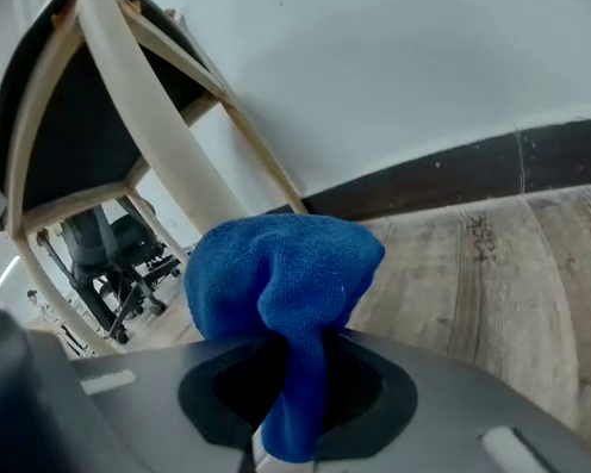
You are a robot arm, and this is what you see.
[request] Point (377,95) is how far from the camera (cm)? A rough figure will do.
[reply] 19 centimetres
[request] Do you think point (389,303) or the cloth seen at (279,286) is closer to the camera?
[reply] The cloth seen at (279,286)
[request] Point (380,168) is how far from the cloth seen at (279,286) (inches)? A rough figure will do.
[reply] 10 inches
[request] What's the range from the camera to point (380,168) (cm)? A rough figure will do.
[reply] 25 centimetres
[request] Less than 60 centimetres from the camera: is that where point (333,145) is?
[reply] Yes
